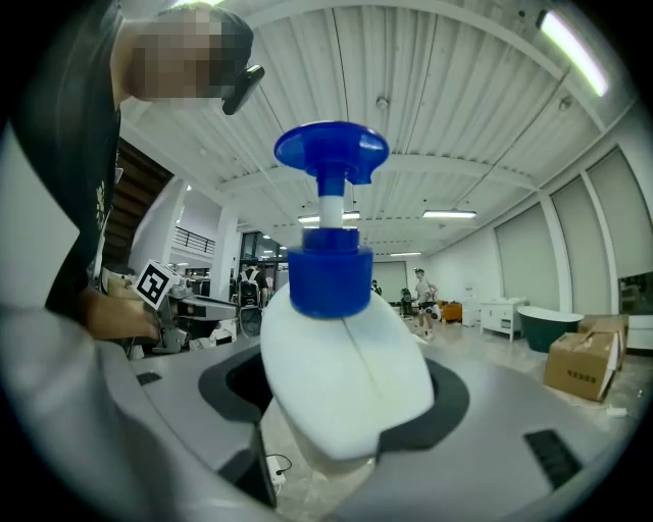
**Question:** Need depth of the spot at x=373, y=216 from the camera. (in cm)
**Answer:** About 340.7 centimeters

